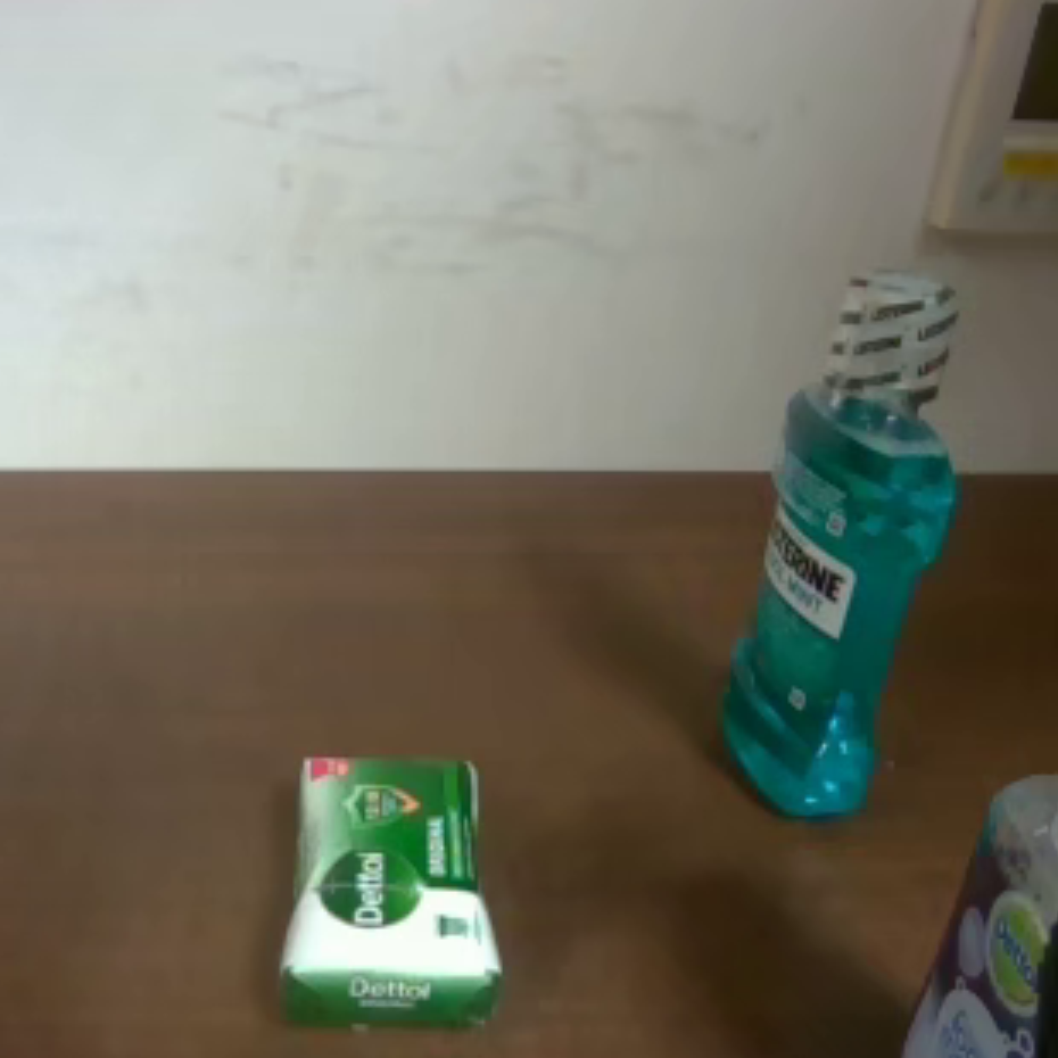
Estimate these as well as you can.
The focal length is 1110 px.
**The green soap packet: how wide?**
1.9 inches

